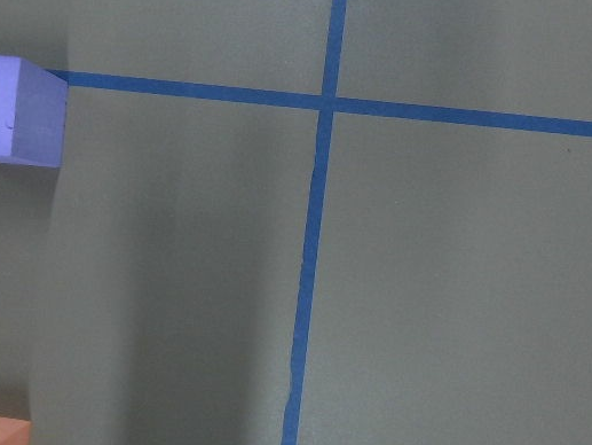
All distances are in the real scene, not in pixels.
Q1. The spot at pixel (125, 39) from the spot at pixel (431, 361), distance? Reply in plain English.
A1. My estimate is 30.5cm.

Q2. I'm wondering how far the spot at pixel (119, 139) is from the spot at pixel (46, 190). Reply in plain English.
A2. Looks like 6.3cm.

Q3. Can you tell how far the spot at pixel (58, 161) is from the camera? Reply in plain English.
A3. Close to 36.6cm.

